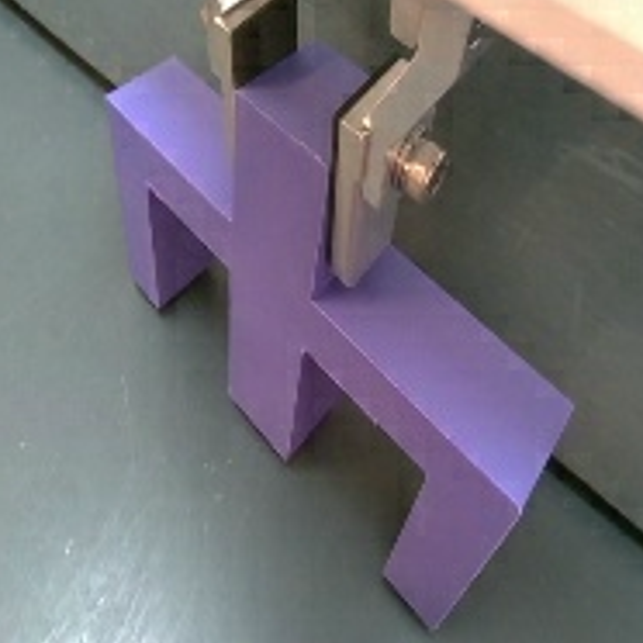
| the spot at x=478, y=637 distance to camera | 7.2 in |
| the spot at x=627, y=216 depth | 7.7 in |
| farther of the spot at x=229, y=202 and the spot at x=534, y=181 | the spot at x=534, y=181 |
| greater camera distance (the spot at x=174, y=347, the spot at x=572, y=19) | the spot at x=174, y=347 |
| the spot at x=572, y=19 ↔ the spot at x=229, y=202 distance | 4.2 in |
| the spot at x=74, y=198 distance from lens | 9.7 in |
